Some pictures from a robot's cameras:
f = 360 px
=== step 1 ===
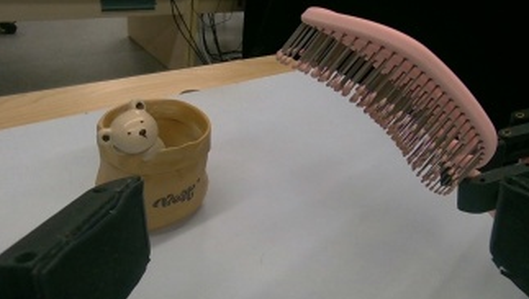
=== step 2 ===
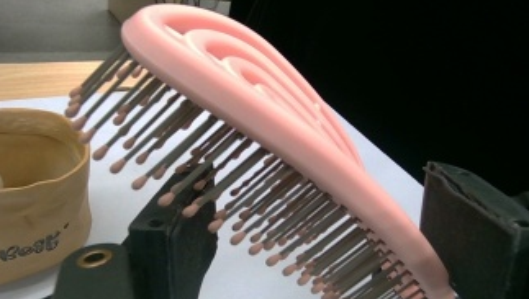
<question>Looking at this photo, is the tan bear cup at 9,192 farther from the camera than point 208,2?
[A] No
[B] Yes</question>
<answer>A</answer>
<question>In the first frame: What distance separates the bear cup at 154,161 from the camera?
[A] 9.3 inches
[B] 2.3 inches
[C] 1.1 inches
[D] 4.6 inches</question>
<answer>A</answer>
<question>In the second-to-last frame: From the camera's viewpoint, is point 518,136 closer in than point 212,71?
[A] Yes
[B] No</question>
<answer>A</answer>
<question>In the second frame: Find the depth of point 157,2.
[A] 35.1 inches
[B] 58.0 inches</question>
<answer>B</answer>
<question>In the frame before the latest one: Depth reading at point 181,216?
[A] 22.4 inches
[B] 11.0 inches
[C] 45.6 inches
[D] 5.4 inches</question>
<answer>B</answer>
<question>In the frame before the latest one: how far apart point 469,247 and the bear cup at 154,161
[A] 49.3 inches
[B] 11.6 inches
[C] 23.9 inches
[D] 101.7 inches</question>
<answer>B</answer>
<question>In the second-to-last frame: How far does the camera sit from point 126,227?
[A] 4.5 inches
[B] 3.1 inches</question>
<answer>B</answer>
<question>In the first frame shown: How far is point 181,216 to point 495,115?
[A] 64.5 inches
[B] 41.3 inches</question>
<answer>B</answer>
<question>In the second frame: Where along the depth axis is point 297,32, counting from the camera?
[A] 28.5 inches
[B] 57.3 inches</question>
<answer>B</answer>
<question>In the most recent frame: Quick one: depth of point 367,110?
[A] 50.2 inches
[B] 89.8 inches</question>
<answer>A</answer>
